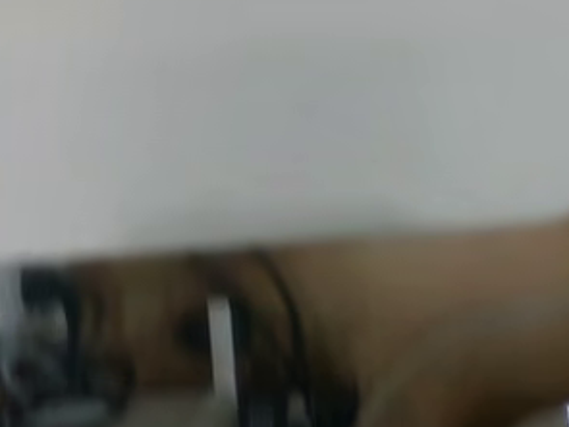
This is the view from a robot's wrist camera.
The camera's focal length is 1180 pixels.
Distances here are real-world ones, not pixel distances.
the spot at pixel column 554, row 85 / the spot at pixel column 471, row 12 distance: 4 cm
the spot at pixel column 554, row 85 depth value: 41 cm
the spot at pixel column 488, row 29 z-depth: 41 cm
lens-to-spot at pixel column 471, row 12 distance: 41 cm
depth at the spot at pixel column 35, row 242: 42 cm
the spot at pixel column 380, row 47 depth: 42 cm
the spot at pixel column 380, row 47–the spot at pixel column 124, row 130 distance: 9 cm
